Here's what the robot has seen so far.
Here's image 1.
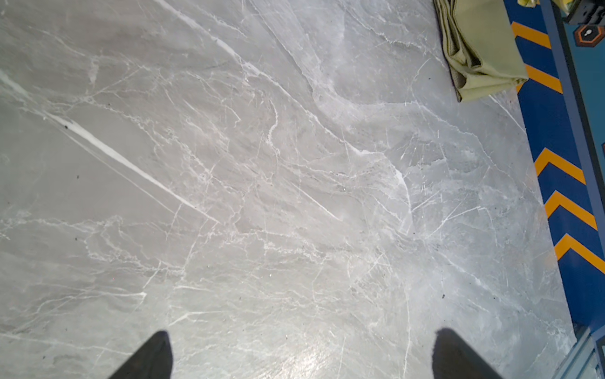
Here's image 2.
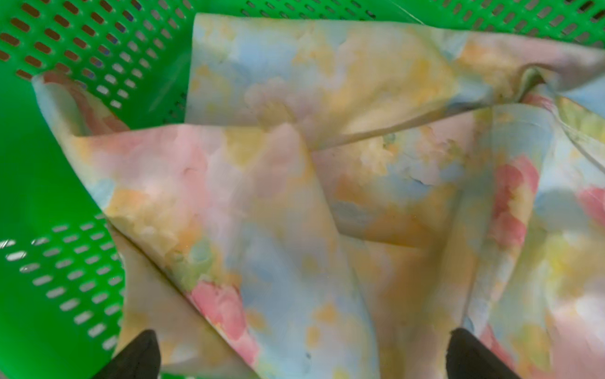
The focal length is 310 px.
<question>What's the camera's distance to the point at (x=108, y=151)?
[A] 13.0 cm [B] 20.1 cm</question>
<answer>A</answer>
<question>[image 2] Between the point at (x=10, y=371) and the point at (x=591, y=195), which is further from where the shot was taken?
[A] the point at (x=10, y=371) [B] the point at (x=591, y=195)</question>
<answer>B</answer>
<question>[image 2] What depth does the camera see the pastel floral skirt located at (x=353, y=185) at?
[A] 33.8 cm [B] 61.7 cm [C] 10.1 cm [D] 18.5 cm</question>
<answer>D</answer>
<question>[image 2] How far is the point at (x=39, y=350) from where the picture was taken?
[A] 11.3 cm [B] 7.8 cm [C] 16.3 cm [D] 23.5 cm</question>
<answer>A</answer>
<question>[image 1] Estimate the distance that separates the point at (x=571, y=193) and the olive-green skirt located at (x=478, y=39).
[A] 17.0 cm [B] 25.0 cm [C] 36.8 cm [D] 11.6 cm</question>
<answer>C</answer>
